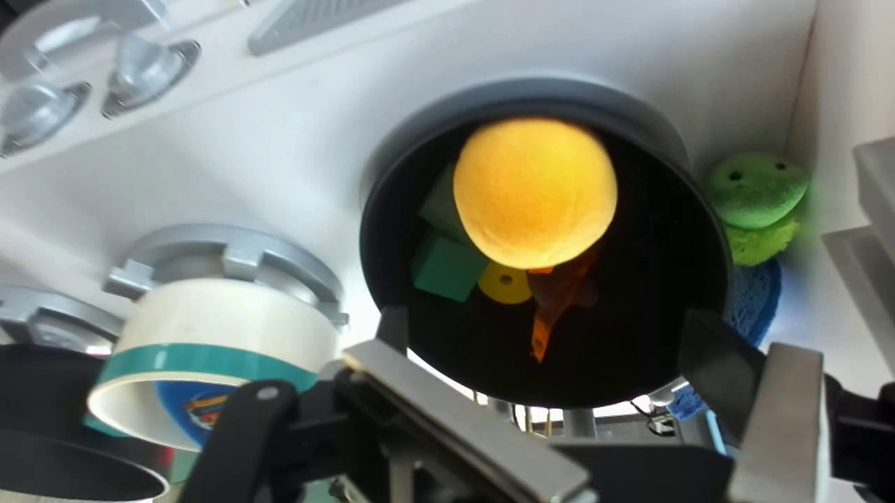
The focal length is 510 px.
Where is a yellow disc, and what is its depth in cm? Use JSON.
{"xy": [501, 281], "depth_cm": 28.8}
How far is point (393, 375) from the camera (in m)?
0.103
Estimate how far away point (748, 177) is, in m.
0.217
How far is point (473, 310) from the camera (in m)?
0.298
